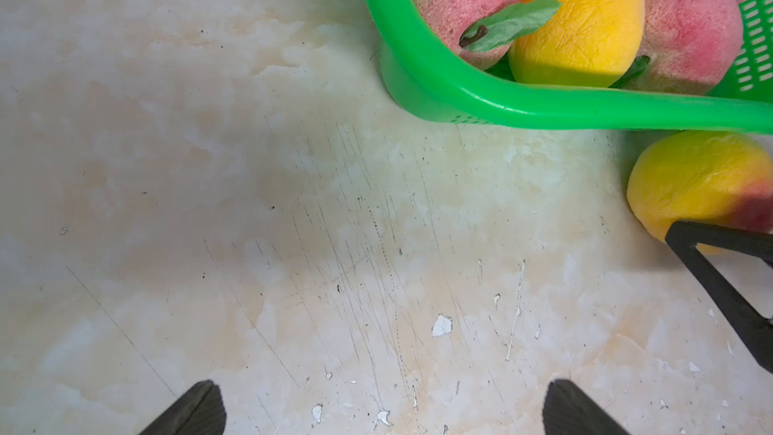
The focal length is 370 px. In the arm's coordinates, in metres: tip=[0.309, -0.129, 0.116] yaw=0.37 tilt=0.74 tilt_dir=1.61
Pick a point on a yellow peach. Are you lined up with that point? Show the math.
Yellow peach: at (695, 177)
Where the gripper would land if lowered straight down: (323, 345)
Error right in the image ~ 0.217 m
Error up in the image ~ 0.087 m
Image right, in the arm's axes = (cos(yaw), sin(yaw)) = (cos(0.37), sin(0.37)) = (0.932, 0.362)
Image up, in the arm's axes = (-sin(yaw), cos(yaw)) = (-0.362, 0.932)
Move = error right * image right + error up * image up = 0.217 * (0.932, 0.362) + 0.087 * (-0.362, 0.932) = (0.171, 0.160) m
New position = tip + move = (0.309, -0.129) + (0.171, 0.160) = (0.480, 0.031) m
Distance to move = sqrt(0.171**2 + 0.160**2) = 0.234 m
Lined up (within 0.02 m)? 0.234 >= 0.02, so no
